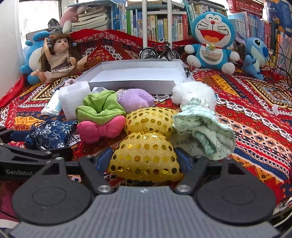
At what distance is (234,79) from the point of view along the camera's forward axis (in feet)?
1.25

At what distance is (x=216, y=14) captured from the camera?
1.103 feet

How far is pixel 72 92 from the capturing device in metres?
0.21

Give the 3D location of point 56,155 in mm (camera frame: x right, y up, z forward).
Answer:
(-106, -46, 134)

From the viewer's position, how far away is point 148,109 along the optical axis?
0.17m

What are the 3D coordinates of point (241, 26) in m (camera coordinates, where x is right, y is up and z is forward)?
(0.459, 0.429, 0.412)

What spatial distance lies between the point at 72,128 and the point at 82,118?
49 mm

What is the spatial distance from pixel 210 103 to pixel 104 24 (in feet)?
1.80

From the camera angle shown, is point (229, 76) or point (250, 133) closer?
point (250, 133)

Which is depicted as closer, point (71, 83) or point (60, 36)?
point (71, 83)

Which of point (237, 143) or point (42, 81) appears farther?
point (42, 81)

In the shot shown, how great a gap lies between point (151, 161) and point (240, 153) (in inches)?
5.29

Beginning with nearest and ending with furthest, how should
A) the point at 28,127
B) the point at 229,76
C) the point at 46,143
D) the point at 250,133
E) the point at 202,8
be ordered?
the point at 46,143 < the point at 250,133 < the point at 28,127 < the point at 229,76 < the point at 202,8

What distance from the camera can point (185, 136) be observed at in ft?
0.46

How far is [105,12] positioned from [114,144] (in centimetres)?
62.4

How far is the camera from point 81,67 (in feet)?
1.45

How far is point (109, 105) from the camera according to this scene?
0.18m

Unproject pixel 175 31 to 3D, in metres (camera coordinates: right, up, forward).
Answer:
(0.139, 0.387, 0.520)

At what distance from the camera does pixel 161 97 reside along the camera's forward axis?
282mm

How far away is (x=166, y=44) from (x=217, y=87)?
0.31 metres

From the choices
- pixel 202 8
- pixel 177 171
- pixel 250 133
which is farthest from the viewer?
pixel 202 8

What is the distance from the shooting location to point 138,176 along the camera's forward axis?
111mm

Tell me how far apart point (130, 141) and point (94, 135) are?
2.34 inches
